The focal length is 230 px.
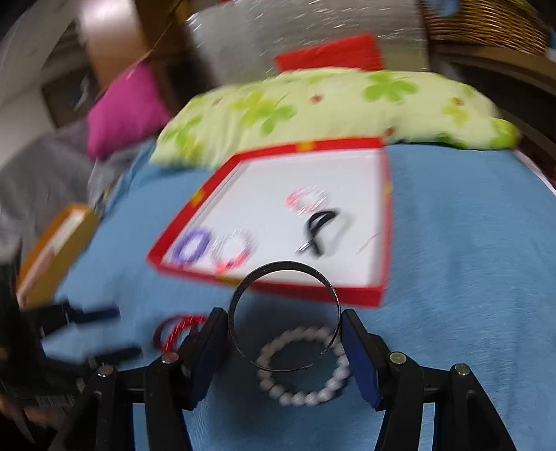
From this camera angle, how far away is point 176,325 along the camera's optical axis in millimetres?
203

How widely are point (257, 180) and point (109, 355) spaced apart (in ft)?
1.019

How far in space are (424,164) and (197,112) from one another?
493mm

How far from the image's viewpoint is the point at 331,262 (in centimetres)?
20.7

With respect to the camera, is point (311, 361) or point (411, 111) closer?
point (311, 361)

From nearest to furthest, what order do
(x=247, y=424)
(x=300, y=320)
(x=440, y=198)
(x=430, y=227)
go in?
(x=247, y=424) → (x=300, y=320) → (x=430, y=227) → (x=440, y=198)

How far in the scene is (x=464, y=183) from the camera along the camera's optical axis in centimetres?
25.0

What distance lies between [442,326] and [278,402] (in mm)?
137

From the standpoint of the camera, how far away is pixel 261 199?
1.045 feet

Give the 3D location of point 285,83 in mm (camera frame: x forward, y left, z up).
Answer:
(452, -16, 318)

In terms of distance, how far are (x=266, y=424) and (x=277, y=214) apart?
0.223 m

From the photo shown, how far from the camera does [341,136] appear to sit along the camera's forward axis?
377 millimetres

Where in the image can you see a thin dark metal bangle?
(284, 320)

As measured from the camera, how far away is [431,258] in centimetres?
18.3

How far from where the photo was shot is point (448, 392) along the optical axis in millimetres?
48

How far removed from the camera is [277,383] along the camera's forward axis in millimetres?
139

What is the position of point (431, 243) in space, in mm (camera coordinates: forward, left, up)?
(195, -152, -14)

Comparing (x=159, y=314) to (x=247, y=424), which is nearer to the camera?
(x=247, y=424)
